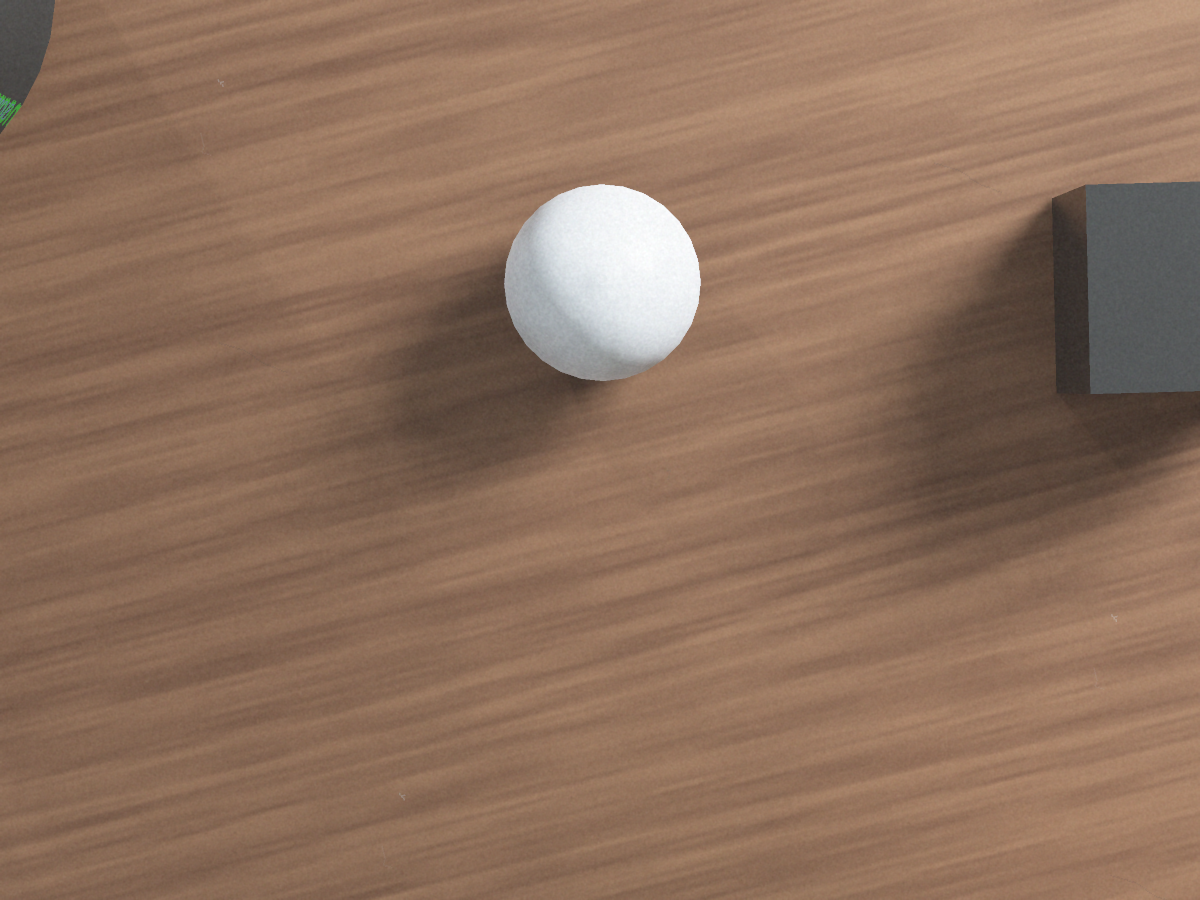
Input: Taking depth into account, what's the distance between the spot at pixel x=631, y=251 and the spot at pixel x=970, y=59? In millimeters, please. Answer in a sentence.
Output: I get 91 millimeters.
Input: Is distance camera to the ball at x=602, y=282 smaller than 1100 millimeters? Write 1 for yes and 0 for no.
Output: 1
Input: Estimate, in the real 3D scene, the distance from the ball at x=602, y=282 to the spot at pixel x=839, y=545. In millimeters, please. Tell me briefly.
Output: Just about 84 millimeters.
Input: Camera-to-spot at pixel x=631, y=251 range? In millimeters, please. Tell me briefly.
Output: Looks like 551 millimeters.
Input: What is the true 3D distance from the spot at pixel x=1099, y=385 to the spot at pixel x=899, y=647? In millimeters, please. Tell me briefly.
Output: About 77 millimeters, straight-line.
